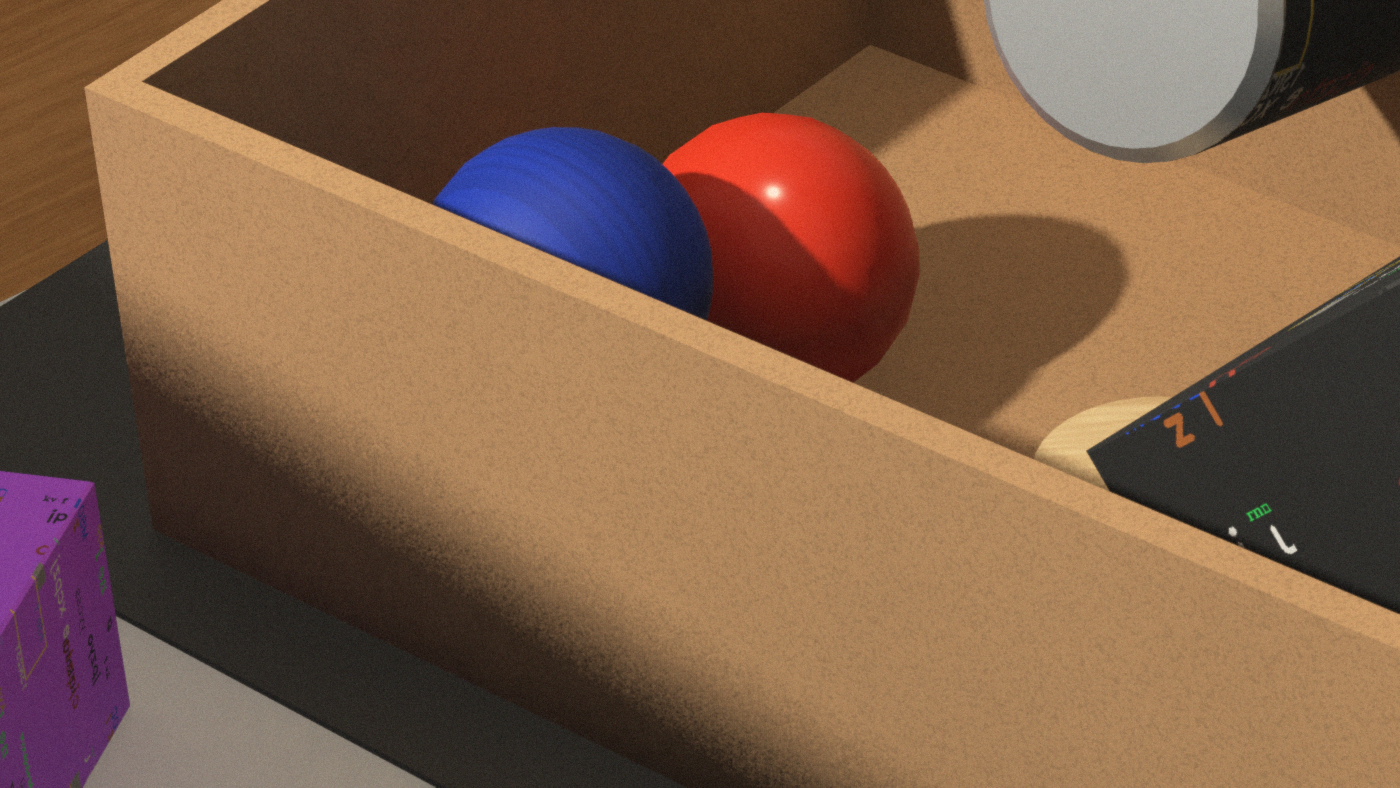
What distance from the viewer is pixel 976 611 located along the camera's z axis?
116.1 centimetres

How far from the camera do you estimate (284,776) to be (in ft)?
4.17

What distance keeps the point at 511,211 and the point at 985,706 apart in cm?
17.5

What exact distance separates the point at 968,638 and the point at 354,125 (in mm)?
243

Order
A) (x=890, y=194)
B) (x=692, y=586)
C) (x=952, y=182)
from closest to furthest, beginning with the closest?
1. (x=692, y=586)
2. (x=890, y=194)
3. (x=952, y=182)

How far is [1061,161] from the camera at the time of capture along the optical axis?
4.722 ft

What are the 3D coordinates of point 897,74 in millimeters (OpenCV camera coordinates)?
(50, -80, 1477)

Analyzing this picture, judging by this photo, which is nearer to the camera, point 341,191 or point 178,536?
point 341,191

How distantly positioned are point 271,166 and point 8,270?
563 mm

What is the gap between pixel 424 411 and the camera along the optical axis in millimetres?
1252

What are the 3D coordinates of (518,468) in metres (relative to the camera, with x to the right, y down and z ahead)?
(-0.038, 0.016, 1.240)

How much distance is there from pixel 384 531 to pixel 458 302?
0.260 ft

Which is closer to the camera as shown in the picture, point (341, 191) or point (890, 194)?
point (341, 191)

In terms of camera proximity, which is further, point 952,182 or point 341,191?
point 952,182

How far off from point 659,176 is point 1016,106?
0.19 m

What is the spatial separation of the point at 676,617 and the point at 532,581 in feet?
0.14

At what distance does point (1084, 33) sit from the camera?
126.0 cm

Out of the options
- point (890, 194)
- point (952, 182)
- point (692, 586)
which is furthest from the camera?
point (952, 182)

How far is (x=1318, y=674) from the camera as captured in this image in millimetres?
1103

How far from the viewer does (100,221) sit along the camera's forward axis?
1.81 meters

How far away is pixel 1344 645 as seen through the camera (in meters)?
1.09

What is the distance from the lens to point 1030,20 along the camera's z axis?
1.27 metres

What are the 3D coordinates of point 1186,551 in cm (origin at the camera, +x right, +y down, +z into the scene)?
(9.2, 3.0, 111.3)
